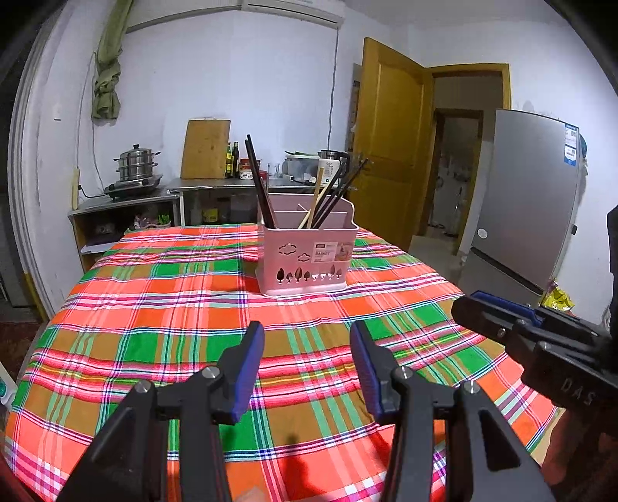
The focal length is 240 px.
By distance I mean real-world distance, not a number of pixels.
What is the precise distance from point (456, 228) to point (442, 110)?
1967 millimetres

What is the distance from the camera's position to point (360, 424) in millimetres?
183

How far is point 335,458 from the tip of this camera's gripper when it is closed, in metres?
0.132

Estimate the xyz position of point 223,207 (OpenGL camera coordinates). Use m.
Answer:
(-0.572, 0.407, -1.564)

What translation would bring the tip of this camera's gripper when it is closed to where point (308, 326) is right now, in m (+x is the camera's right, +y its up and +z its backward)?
(0.004, -0.045, -0.176)

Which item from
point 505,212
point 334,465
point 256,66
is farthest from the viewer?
point 256,66

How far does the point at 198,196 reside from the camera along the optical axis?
1444 mm

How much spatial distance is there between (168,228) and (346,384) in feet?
2.004

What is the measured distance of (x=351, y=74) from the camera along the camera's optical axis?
4.982ft

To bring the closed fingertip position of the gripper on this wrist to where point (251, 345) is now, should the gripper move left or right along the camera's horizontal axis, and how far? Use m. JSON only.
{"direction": "left", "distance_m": 0.023}

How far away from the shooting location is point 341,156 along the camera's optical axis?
1.402 meters

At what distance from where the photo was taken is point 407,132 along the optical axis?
159.0cm

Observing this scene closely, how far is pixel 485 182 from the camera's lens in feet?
7.014

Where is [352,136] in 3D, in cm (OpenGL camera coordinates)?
(35.8, 97.5, -158.8)

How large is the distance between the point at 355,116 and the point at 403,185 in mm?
701

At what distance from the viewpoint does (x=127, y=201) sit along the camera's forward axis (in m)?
0.973

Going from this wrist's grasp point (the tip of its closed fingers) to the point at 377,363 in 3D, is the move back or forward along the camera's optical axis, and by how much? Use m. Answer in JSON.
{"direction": "back", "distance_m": 0.047}

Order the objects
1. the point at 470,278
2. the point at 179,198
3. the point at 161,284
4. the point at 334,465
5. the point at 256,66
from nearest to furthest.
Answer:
the point at 334,465 < the point at 161,284 < the point at 470,278 < the point at 179,198 < the point at 256,66

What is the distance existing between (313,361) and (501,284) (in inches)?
42.64

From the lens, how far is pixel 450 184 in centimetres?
325.6

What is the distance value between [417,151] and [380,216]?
70.0cm

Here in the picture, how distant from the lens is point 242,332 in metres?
0.283

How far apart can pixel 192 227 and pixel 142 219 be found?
0.812 m

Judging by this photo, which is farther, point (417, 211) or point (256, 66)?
point (417, 211)

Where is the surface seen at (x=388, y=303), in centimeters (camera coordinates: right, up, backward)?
(13.4, -6.1, -36.5)

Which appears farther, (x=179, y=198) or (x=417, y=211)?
(x=417, y=211)
